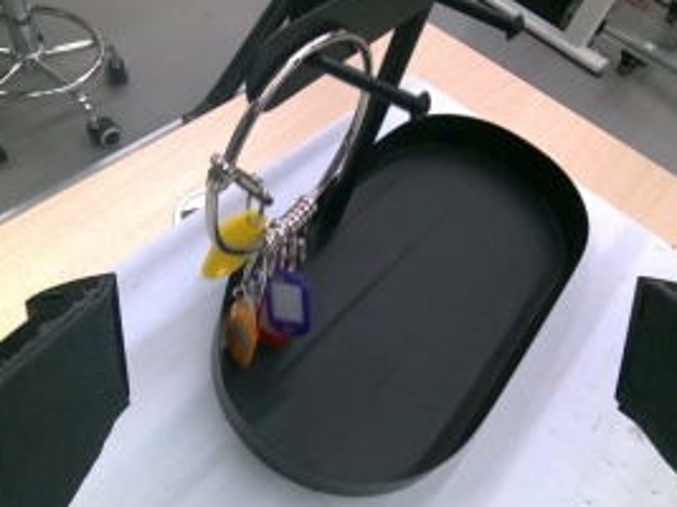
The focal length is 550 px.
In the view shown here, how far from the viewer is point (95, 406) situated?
0.080 metres

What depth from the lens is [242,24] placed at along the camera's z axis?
159.6 cm

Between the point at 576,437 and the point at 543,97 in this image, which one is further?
the point at 543,97

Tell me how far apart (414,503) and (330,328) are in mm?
103

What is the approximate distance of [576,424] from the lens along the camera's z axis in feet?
1.044

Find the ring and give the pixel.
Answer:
(308,107)

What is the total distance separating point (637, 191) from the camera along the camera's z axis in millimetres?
488

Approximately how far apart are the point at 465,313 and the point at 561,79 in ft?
5.467

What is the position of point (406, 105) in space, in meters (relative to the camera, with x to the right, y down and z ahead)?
(0.019, -0.041, 0.156)

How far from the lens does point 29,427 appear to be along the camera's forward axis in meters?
0.063

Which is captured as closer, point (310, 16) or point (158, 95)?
point (310, 16)

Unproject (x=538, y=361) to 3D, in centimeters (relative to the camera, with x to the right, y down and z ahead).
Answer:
(12.2, 6.6, 33.8)

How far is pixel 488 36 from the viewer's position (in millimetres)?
1851

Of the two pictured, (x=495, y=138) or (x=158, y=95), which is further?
(x=158, y=95)

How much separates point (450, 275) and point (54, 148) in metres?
1.101

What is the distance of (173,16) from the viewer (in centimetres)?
155.0

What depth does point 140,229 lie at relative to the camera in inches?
13.97

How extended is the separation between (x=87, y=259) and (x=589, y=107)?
1.718 meters
